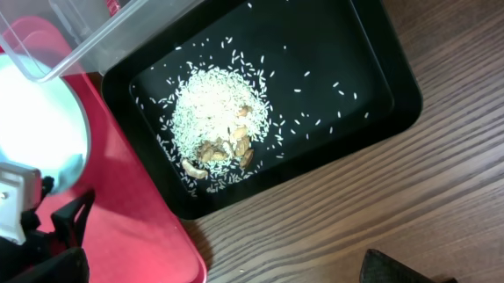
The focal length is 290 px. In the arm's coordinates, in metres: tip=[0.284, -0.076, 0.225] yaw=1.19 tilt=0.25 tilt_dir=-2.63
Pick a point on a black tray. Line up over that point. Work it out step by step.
Black tray: at (336, 34)
Going straight down, the gripper lands at: (267, 134)
Gap right in the image ≈ 0.062 m
Gap up in the image ≈ 0.100 m
Image right, in the arm's axes = (cos(yaw), sin(yaw)) = (cos(1.19), sin(1.19)) = (0.372, 0.928)
Image up, in the arm's axes = (-sin(yaw), cos(yaw)) = (-0.928, 0.372)
Move = gap right × image right + gap up × image up = 0.062 × (0.372, 0.928) + 0.100 × (-0.928, 0.372) = (-0.070, 0.095) m
Target = tip + move = (0.284, -0.076) + (-0.070, 0.095) = (0.214, 0.019) m
Distance to move = √((-0.070)² + 0.095²) = 0.118 m
Lined up already (within 0.02 m)? 0.118 ≥ 0.02, so no
